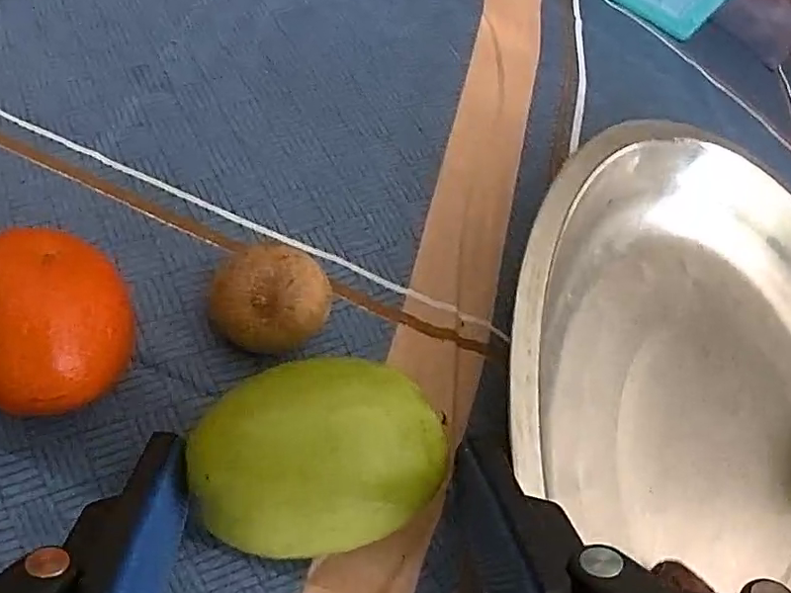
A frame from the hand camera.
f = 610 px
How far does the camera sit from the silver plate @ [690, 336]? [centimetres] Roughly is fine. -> The depth is 18 centimetres.
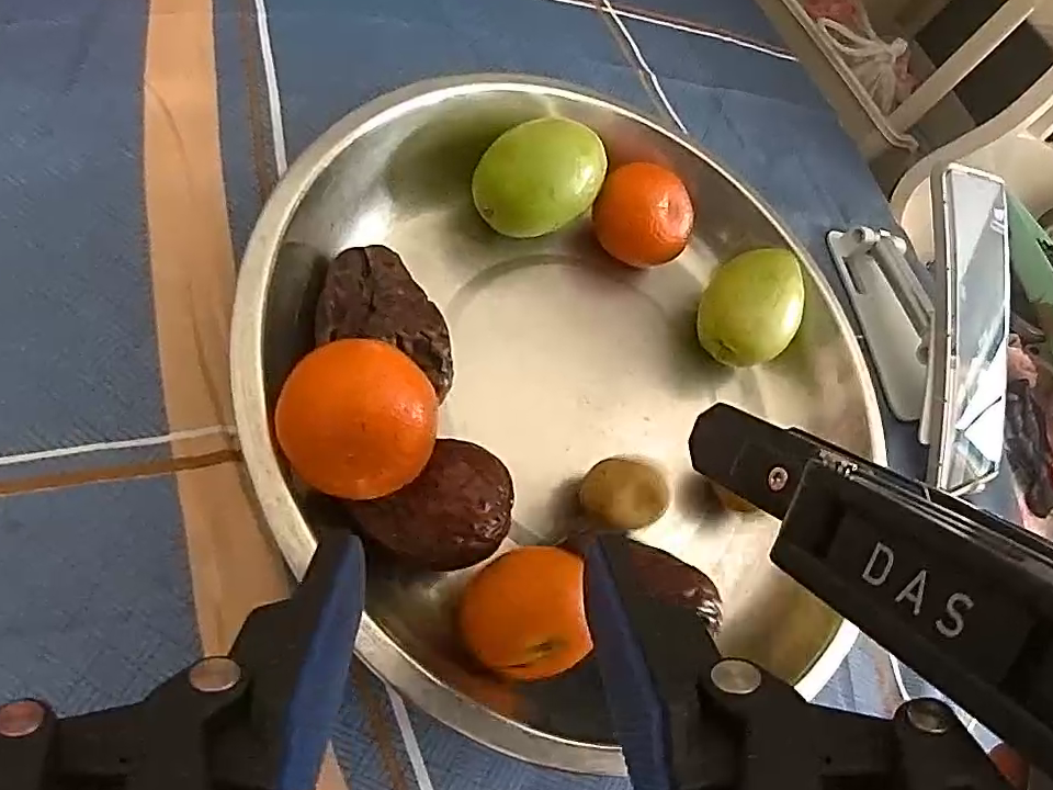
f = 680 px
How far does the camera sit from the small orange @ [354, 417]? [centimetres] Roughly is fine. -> The depth is 14 centimetres.
